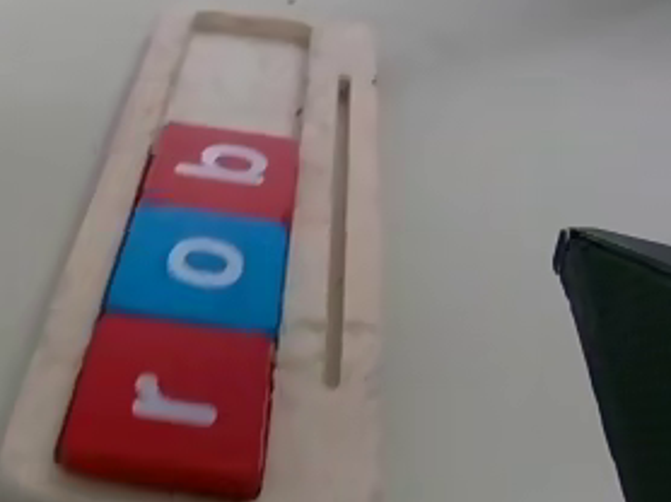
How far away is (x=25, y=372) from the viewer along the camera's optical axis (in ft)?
0.56

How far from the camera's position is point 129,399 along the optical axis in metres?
0.16

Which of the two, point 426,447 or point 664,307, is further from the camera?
point 426,447

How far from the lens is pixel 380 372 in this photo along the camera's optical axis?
0.592 ft

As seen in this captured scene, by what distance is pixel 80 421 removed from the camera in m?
0.15

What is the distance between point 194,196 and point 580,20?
6.76 inches

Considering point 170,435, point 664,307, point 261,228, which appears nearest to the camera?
point 664,307

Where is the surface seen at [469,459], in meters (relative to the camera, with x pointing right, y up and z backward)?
(0.023, -0.036, -0.174)

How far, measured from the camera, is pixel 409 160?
243 mm

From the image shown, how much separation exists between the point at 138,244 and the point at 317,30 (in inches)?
4.72

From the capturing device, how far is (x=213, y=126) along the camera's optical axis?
9.31 inches

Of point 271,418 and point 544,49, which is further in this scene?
point 544,49

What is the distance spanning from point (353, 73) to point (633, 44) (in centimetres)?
10.1

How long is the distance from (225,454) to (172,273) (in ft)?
0.15

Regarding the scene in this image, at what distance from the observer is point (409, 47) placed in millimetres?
290

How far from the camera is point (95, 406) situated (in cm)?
15.3

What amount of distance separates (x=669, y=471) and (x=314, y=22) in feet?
0.72

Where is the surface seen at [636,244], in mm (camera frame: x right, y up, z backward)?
(29, 1, -99)

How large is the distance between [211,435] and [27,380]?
0.111ft

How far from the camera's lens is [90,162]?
22.0cm

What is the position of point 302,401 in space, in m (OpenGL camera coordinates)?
(-0.006, -0.027, -0.171)

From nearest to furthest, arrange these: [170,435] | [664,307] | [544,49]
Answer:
[664,307]
[170,435]
[544,49]

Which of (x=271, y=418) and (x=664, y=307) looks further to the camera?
(x=271, y=418)
